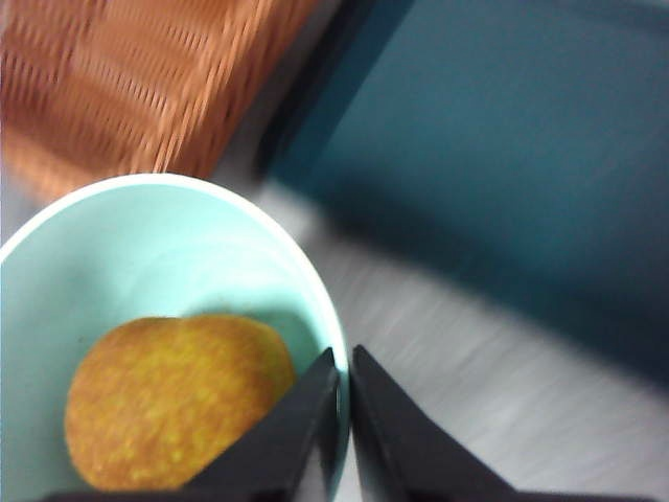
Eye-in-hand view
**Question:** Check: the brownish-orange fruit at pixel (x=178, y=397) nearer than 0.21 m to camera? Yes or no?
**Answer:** Yes.

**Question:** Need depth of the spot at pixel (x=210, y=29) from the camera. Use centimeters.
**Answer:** Roughly 28.7 cm.

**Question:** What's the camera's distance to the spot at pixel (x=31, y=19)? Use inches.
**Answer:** Approximately 11.7 in.

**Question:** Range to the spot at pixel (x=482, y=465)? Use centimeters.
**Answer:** Roughly 7.2 cm from the viewpoint.

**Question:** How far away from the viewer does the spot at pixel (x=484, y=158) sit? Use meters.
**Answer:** It's 0.223 m away.

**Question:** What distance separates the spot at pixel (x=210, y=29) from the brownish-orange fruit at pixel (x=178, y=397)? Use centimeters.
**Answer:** 24.0 cm

